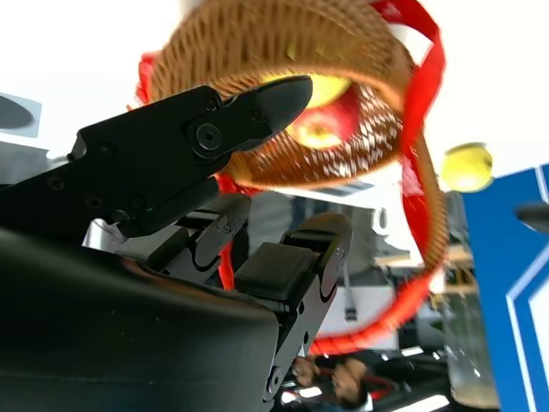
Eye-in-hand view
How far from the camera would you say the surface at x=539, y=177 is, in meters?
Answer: ~1.043 meters
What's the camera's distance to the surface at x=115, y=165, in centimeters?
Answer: ~7.5 centimeters
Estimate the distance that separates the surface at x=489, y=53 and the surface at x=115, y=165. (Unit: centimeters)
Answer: ~36.1 centimeters
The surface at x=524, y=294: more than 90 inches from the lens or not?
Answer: No
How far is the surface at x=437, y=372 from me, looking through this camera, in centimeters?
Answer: ~410.2 centimeters
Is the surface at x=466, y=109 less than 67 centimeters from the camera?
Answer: Yes
